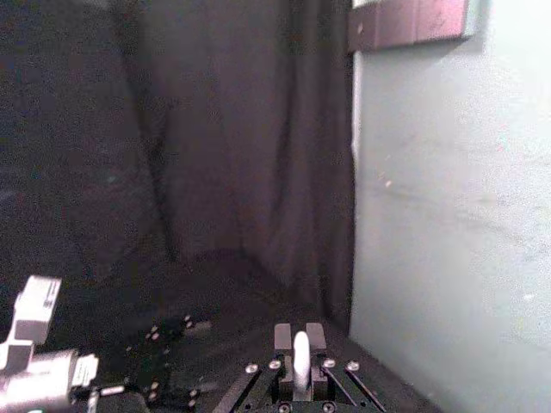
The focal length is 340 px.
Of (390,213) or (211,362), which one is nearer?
(211,362)

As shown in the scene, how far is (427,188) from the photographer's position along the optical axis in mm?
724

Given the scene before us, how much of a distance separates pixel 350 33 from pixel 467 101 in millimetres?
300

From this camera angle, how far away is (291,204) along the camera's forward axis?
90.3 cm

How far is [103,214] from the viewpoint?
74.1 centimetres

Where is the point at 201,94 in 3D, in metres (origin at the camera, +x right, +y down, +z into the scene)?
(-0.162, -0.250, 0.748)

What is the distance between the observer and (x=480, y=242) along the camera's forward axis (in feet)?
2.145

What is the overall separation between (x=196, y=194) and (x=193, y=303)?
0.872ft

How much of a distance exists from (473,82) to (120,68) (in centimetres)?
66.4

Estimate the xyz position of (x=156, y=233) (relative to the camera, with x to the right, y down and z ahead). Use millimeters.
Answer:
(-286, 64, 814)

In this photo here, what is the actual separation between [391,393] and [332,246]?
1.555 ft

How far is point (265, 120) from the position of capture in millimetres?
810

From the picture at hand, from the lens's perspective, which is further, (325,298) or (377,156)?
(325,298)

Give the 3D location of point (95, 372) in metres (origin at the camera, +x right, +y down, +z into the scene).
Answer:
(-0.197, 0.182, 0.370)

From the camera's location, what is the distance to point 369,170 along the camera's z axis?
84.9cm

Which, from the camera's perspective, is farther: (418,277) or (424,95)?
(418,277)

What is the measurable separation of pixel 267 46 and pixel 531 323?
761mm

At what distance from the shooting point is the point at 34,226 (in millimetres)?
690

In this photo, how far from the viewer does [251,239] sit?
0.926m

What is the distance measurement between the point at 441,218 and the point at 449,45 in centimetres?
33.9

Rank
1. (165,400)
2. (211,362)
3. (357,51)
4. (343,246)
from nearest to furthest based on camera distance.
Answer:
(165,400), (211,362), (357,51), (343,246)

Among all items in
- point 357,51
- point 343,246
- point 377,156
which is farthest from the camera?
point 343,246

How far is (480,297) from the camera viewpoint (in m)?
0.679
